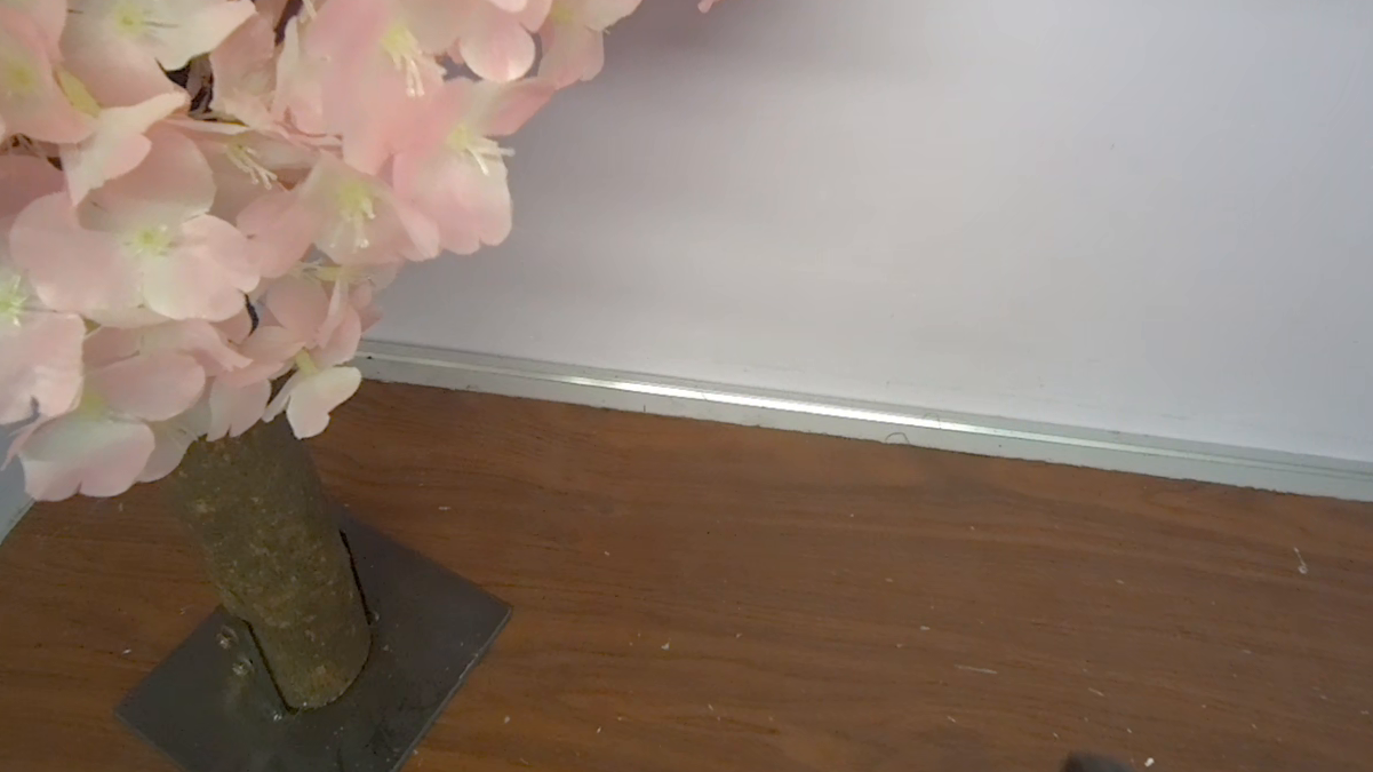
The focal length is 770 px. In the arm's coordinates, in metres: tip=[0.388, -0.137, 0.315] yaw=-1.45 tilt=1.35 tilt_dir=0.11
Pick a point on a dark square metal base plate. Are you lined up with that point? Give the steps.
Dark square metal base plate: at (201, 707)
Spot straight below the gripper: below the image
Offset right in the image ≈ -0.211 m
Offset up in the image ≈ 0.133 m
Image right, in the arm's axes = (cos(yaw), sin(yaw)) = (cos(-1.45), sin(-1.45)) = (0.121, -0.993)
Image up, in the arm's axes = (-sin(yaw), cos(yaw)) = (0.993, 0.121)
Move = offset right × image right + offset up × image up = -0.211 × (0.121, -0.993) + 0.133 × (0.993, 0.121) = (0.107, 0.226) m
New position = tip + move = (0.388, -0.137) + (0.107, 0.226) = (0.495, 0.089) m
Distance to move = √(0.107² + 0.226²) = 0.250 m
Lined up (within 0.02 m)? 0.250 ≥ 0.02, so no
